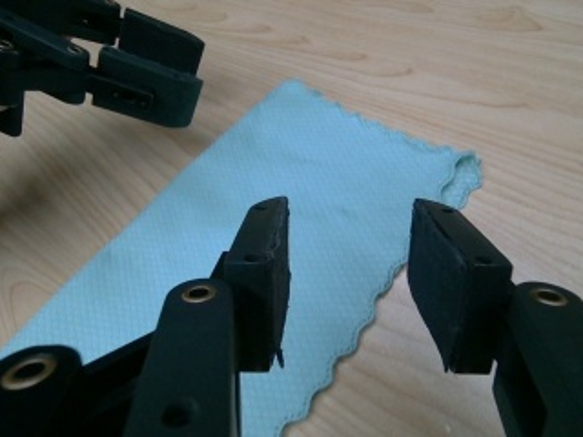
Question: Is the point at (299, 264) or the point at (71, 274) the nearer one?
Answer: The point at (299, 264).

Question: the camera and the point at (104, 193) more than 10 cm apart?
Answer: Yes.

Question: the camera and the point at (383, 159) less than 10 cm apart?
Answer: No.

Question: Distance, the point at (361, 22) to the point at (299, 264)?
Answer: 18.1 cm.

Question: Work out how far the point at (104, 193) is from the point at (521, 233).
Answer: 21.7 cm.

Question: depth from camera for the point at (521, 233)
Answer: 15.3 cm.

